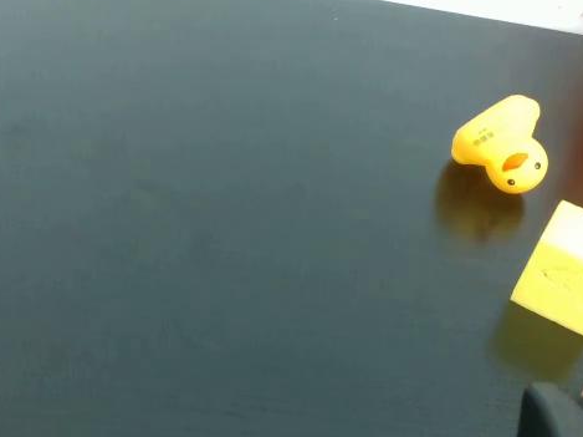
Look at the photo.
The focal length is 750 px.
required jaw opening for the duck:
4.5 centimeters.
